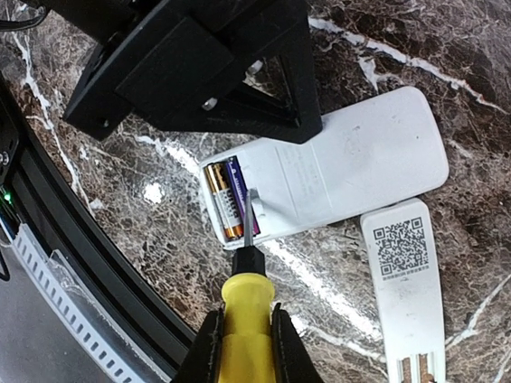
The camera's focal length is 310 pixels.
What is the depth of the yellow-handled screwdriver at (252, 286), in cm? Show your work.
Physical size: about 1.6 cm
Edge pixels: (223, 286), (272, 286)
Size in the image = 272 - 223 = 49 px
Distance from the camera = focal length * physical size / size in the image = 310 * 1.6 / 49 = 10.1 cm
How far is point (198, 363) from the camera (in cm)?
6.2
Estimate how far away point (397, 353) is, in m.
0.139
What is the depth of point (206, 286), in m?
0.193
